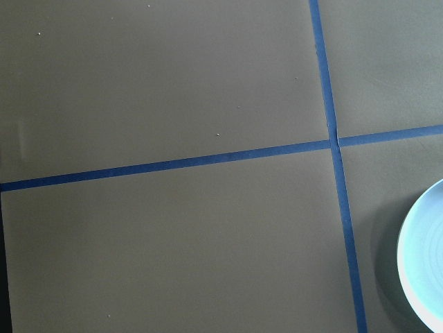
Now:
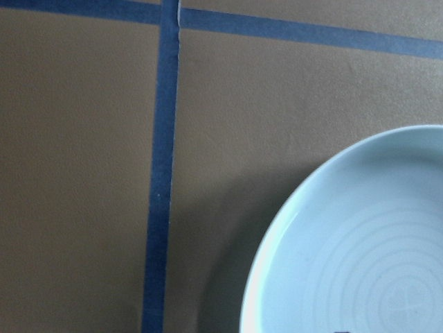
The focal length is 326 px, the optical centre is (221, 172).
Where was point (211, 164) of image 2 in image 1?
[366, 205]
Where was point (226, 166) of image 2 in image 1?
[374, 204]
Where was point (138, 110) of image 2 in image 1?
[329, 187]
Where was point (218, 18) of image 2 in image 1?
[356, 138]
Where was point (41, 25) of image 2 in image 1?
[282, 160]
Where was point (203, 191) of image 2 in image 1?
[365, 217]
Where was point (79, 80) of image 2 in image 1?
[301, 179]
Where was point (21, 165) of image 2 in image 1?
[285, 219]
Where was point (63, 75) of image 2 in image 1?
[295, 179]
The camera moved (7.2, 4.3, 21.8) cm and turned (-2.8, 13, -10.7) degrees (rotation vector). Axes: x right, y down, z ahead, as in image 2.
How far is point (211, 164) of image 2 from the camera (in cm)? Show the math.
In image 1: (366, 205)
Lens distortion: small
Without the rotation = (366, 205) rotated by (2.8, -13, 10.7) degrees = (278, 205)
Disparity in x = 278 − 211 = 67 px
Pixels from centre = 278 − 221 = 57 px
Depth = (focal length × move right − pixels from centre × move ahead) ÷ disparity = (326 × 7.2 − 57 × 21.8) ÷ 67 = (2347.2 − 1242.6) ÷ 67 = 1104.6 ÷ 67 = 16.5 cm
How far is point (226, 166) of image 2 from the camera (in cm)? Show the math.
In image 1: (374, 204)
Lens distortion: small
Without the rotation = (374, 204) rotated by (2.8, -13, 10.7) degrees = (285, 205)
Disparity in x = 285 − 226 = 59 px
Pixels from centre = 285 − 221 = 64 px
Depth = (focal length × move right − pixels from centre × move ahead) ÷ disparity = (326 × 7.2 − 64 × 21.8) ÷ 59 = (2347.2 − 1395.2) ÷ 59 = 952 ÷ 59 = 16.1 cm
